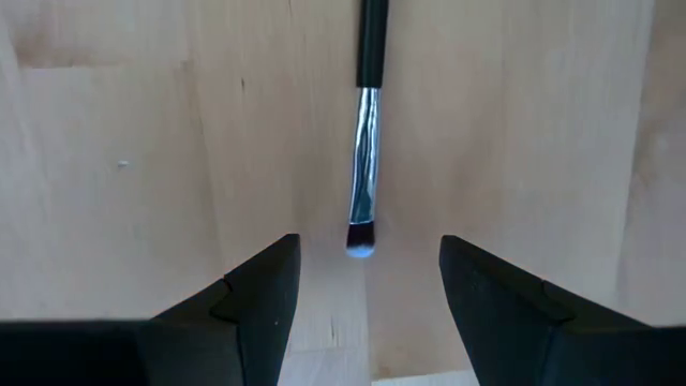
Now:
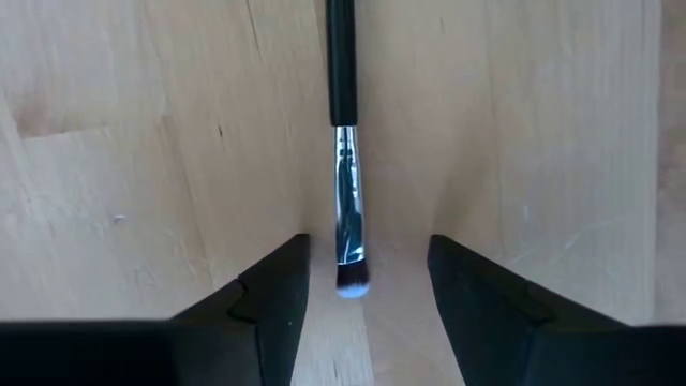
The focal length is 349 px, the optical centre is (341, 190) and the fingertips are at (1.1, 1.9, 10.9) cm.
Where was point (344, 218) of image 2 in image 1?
[359, 178]
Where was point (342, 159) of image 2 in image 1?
[364, 121]
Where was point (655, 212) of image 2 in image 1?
[627, 197]
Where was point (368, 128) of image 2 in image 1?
[388, 100]
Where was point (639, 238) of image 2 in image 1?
[611, 223]
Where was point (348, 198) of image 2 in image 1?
[366, 160]
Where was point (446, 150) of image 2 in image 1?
[455, 129]
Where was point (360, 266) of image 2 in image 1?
[369, 228]
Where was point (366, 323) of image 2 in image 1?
[366, 283]
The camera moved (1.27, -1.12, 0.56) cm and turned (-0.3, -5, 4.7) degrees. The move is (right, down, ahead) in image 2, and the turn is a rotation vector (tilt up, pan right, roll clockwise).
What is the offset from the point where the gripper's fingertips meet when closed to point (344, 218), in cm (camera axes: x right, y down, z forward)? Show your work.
Match in image 1: (359, 178)
Lens distortion: small
Corrected for the turn = (359, 178) rotated by (0.3, 5, -4.7) degrees = (389, 173)
Parallax in x = 389 - 344 = 45 px
Pixels from centre = 389 - 341 = 48 px
Depth = (focal length * move right - pixels from centre * move ahead) / parallax = (349 * 1.27 - 48 * 0.56) / 45 = (443.23 - 26.88) / 45 = 416.35 / 45 = 9.3 cm
Right of the camera = (x - centre x) * depth / focal length = (344 - 341) * 9.3 / 349 = 0.1 cm
Down from the camera = (y - centre y) * depth / focal length = (218 - 190) * 9.3 / 349 = 0.7 cm
From the fingertips = (right, down, depth) - fingertips = (0.1, 0.7, 9.3) - (1.1, 1.9, 10.9) = (-1.0, -1.2, -1.6) cm
Between the fingers? maybe
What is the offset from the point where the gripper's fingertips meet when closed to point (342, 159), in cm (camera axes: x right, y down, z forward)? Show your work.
Match in image 1: (364, 121)
Lens distortion: small
Corrected for the turn = (364, 121) rotated by (0.3, 5, -4.7) degrees = (389, 116)
Parallax in x = 389 - 342 = 47 px
Pixels from centre = 389 - 341 = 48 px
Depth = (focal length * move right - pixels from centre * move ahead) / parallax = (349 * 1.27 - 48 * 0.56) / 47 = (443.23 - 26.88) / 47 = 416.35 / 47 = 8.9 cm
Right of the camera = (x - centre x) * depth / focal length = (342 - 341) * 8.9 / 349 = 0.0 cm
Down from the camera = (y - centre y) * depth / focal length = (159 - 190) * 8.9 / 349 = -0.8 cm
From the fingertips = (right, down, depth) - fingertips = (0.0, -0.8, 8.9) - (1.1, 1.9, 10.9) = (-1.1, -2.7, -2.0) cm
Between the fingers? no
